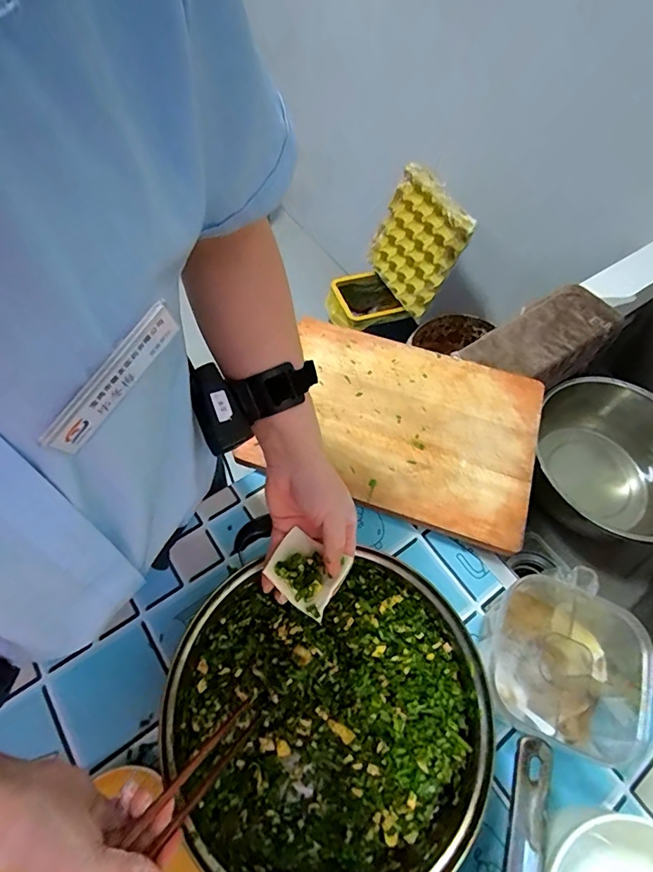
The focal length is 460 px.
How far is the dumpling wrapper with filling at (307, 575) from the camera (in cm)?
40.1
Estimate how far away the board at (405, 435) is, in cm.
59.3
